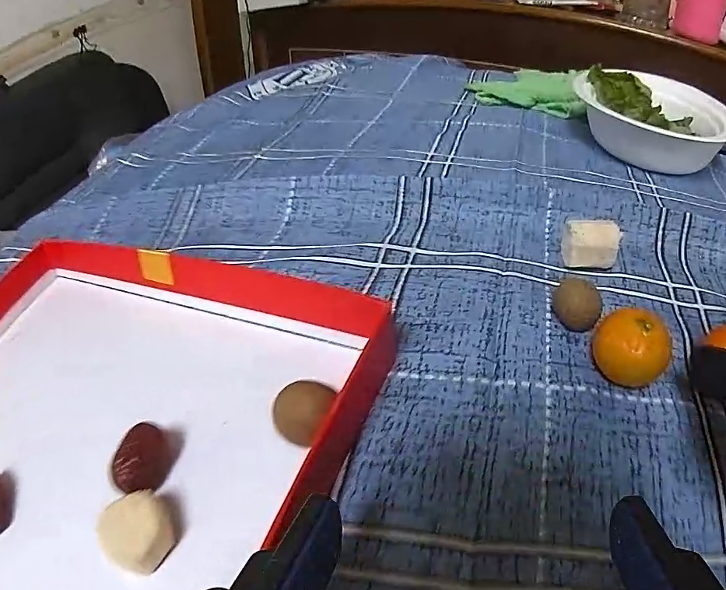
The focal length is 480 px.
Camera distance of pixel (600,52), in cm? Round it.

About 63 centimeters.

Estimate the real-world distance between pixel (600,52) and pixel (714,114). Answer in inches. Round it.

About 15 inches.

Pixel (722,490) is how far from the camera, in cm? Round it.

About 13 centimeters.

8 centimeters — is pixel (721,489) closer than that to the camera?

Nope.

